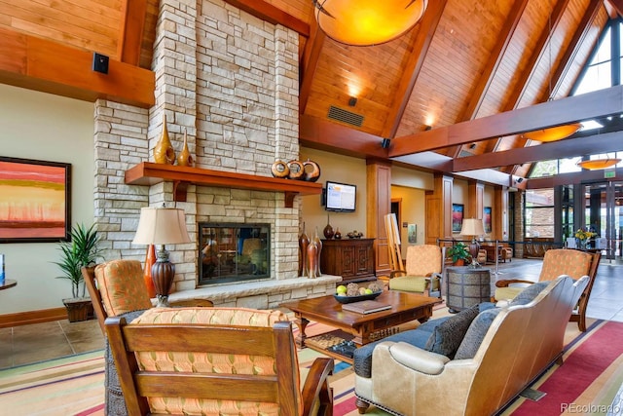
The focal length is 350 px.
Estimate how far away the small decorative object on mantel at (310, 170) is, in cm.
567.2
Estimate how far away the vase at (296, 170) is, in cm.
553.1
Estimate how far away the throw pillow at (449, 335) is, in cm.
194.5
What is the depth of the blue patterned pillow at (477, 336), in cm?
181.4
